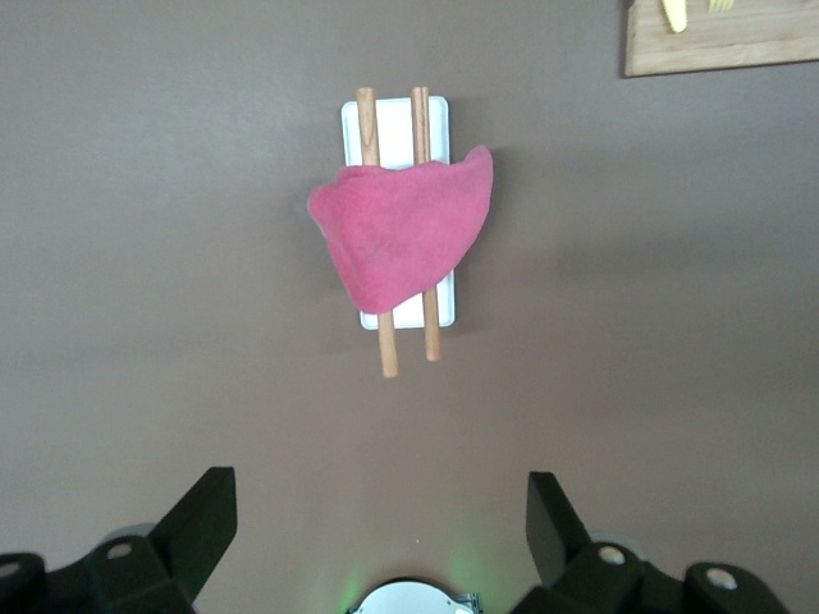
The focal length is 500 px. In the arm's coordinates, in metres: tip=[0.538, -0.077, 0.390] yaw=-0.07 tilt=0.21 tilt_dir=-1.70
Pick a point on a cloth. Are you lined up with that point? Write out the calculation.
Cloth: pixel (399, 229)
Going straight down, the gripper lands at: (404, 292)
Offset right in the picture ≈ -0.003 m
Offset up in the picture ≈ 0.054 m
Picture right, in the arm's axes = (cos(yaw), sin(yaw)) = (cos(-0.07), sin(-0.07)) = (0.998, -0.070)
Picture up, in the arm's axes = (-sin(yaw), cos(yaw)) = (0.070, 0.998)
Move = offset right * picture right + offset up * picture up = -0.003 * (0.998, -0.070) + 0.054 * (0.070, 0.998) = (0.001, 0.054) m
Goal = tip + move = (0.538, -0.077) + (0.001, 0.054) = (0.539, -0.023) m
Distance to move = sqrt(0.001^2 + 0.054^2) = 0.054 m
Lined up (within 0.02 m)? 0.054 >= 0.02, so no
